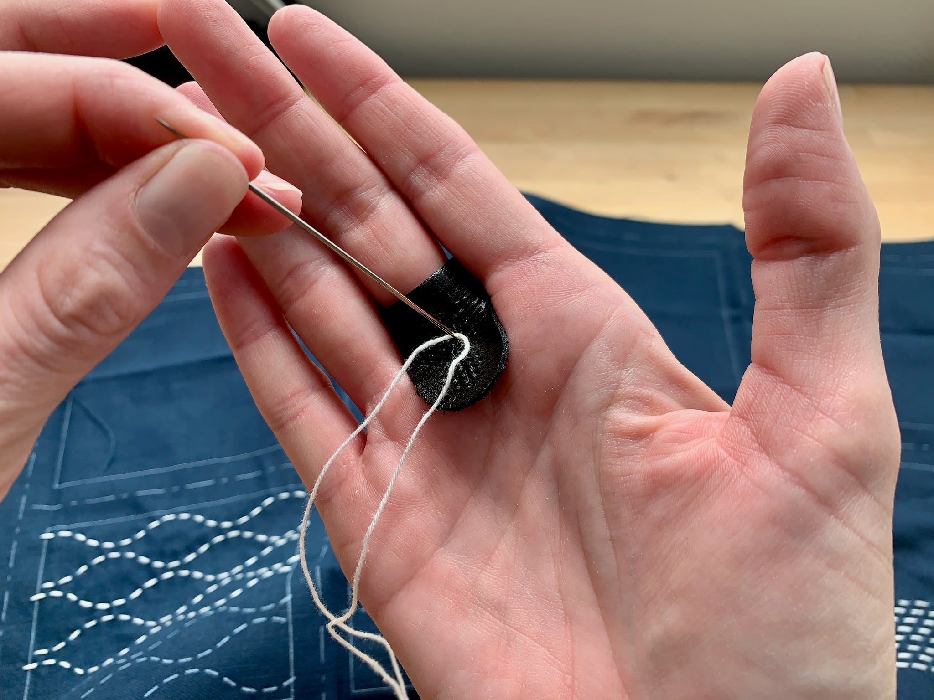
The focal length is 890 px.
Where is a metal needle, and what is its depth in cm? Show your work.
Position in the image: (328, 243)
Edge pixels: (154, 117), (451, 335)
Size in the image = √((451 - 154)² + (335 - 117)²) = 368 px
Actual size ≈ 4.8 cm
Depth = focal length × actual size / size in the image = 890 × 4.8 / 368 = 11.6 cm
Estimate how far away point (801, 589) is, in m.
0.105
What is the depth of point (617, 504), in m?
0.118
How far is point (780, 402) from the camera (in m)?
0.109
